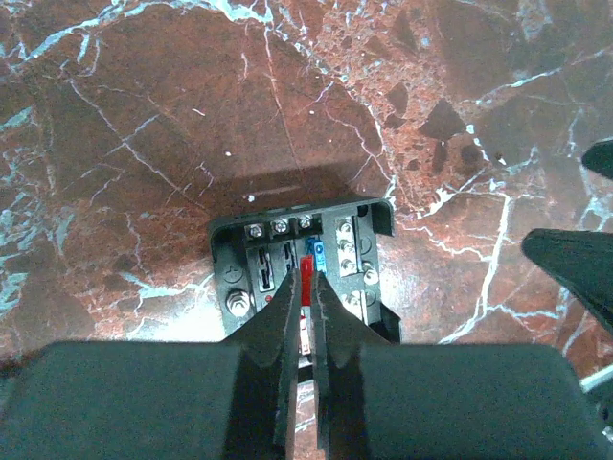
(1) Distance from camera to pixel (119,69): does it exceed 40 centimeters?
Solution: No.
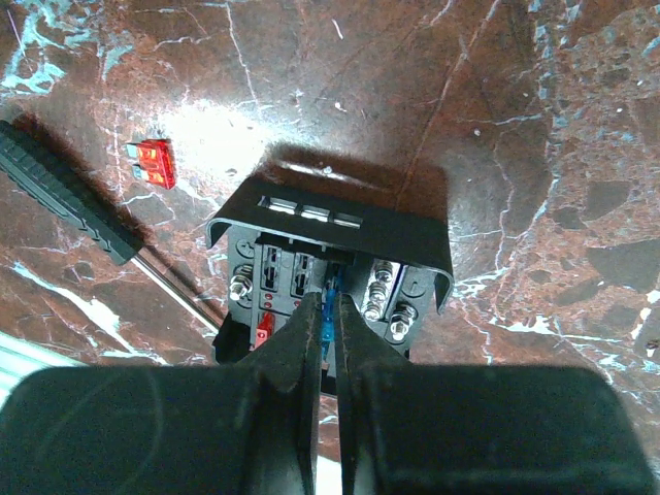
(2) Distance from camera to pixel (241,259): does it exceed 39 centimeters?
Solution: No.
